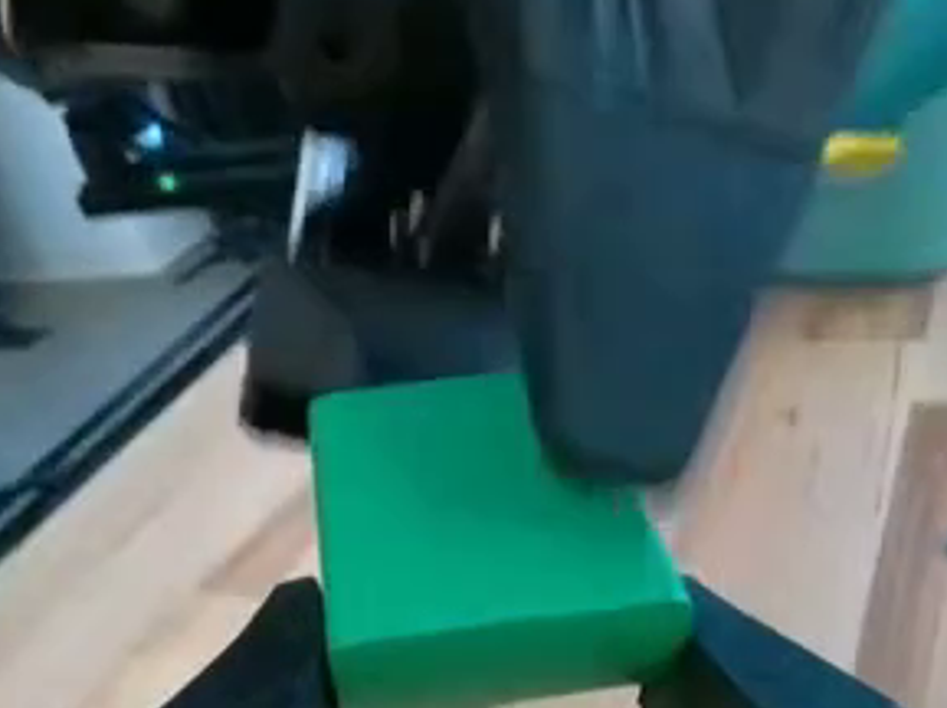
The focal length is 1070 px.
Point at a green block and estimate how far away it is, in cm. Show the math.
Pixel: (502, 585)
Endpoints: (324, 562), (649, 522)
Apparent size = sqrt((649 - 324)**2 + (562 - 522)**2) = 327 px
True size ~ 2.9 cm
Depth = focal length * true size / apparent size = 1070 * 2.9 / 327 = 9.5 cm
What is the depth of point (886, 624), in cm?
27.8
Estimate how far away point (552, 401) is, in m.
0.088
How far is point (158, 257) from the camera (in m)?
3.207
